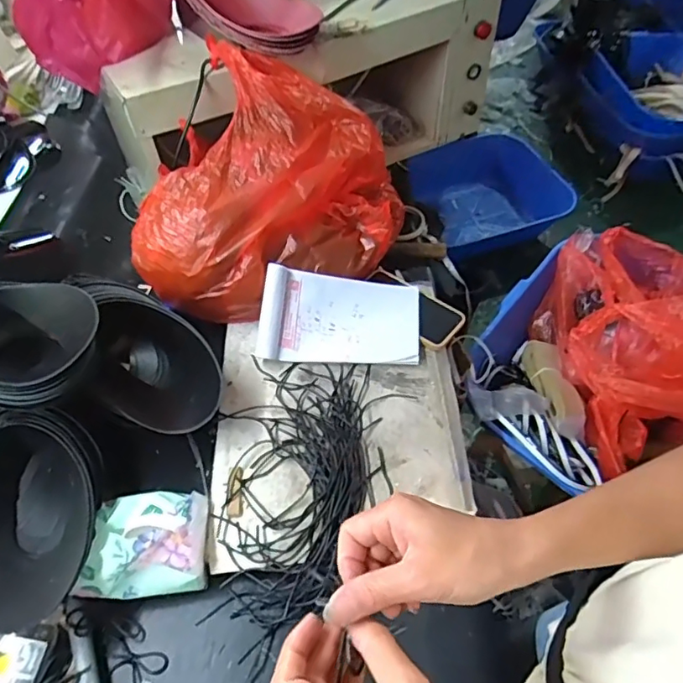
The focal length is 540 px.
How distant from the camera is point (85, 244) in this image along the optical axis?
0.911 meters

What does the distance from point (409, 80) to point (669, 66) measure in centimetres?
160.2

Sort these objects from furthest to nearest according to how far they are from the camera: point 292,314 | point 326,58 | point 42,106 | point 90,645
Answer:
point 42,106 > point 326,58 > point 292,314 > point 90,645

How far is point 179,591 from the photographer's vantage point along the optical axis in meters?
0.589

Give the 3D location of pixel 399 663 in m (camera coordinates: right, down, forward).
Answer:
(0.031, 0.169, 0.284)

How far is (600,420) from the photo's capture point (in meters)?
0.837

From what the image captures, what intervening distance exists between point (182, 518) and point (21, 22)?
0.706 metres

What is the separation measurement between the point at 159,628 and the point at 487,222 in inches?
68.67

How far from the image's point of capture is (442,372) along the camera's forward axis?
750 mm

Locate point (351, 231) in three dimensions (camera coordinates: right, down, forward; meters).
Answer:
(0.014, -0.165, 0.811)

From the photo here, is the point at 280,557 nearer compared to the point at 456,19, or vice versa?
the point at 280,557

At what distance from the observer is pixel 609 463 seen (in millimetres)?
827

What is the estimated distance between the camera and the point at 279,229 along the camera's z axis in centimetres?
75.1

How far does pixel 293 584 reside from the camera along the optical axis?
0.588 meters

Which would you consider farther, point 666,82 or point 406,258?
point 666,82

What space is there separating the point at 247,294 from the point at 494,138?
5.146ft

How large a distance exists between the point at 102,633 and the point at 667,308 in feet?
2.871

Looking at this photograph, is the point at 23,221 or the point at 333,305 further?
the point at 23,221

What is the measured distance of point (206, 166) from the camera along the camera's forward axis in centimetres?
73.5

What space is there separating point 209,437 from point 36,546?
8.96 inches

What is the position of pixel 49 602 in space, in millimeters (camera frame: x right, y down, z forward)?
(-282, 252, 522)

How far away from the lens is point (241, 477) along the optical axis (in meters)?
0.654

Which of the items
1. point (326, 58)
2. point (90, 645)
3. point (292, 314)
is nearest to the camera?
point (90, 645)
